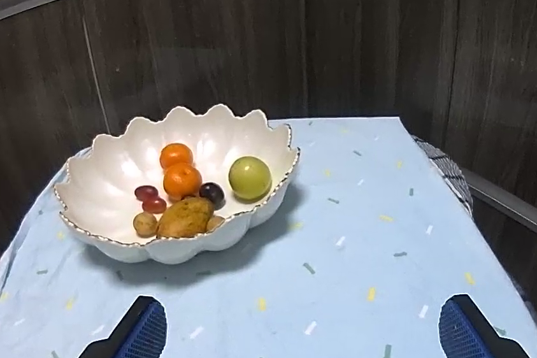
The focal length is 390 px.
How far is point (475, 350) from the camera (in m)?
0.09
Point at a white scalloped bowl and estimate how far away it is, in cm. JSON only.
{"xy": [103, 176], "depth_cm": 46.3}
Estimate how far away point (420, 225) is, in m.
0.41
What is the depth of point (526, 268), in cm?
53.0
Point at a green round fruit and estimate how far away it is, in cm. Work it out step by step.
Position in the image: (248, 173)
Edges: (230, 187), (268, 168)
Size in the image = √((268 − 230)² + (187 − 168)²) = 42 px
Actual size ≈ 4.7 cm
Distance from the camera = focal length × actual size ÷ size in the image = 390 × 4.7 ÷ 42 = 43.6 cm
